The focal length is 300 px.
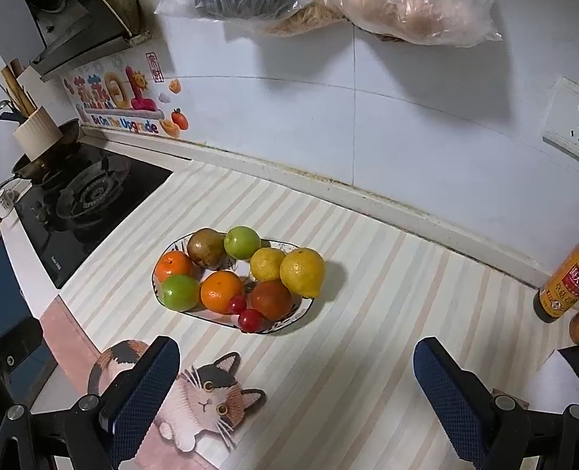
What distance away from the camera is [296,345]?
1.285 feet

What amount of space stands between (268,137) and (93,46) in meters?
0.480

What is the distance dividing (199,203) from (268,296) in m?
0.315

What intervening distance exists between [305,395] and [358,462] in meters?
0.114

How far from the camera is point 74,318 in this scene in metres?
0.453

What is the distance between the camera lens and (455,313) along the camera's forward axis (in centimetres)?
38.9

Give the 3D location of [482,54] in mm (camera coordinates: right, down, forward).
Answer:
(217, -213, 240)

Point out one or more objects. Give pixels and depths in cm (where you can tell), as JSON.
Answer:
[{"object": "dark sauce bottle", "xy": [578, 273]}, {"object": "brown fruit", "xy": [206, 247], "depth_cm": 44.4}, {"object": "oval patterned plate", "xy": [303, 307], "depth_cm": 40.4}, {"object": "white paper", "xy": [558, 384]}]

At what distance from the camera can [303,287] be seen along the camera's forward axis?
1.255 ft

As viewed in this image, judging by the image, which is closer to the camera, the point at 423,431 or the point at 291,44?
the point at 423,431

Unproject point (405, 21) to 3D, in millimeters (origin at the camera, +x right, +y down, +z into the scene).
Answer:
(96, -185, 193)

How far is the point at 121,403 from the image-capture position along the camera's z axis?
0.068 m

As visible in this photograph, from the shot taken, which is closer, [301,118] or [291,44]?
[291,44]

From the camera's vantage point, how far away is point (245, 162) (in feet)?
2.051

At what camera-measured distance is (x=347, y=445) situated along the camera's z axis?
0.962 ft

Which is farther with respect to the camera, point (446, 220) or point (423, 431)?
point (446, 220)

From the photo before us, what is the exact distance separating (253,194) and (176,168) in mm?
254

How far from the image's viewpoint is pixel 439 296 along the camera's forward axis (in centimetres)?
41.1
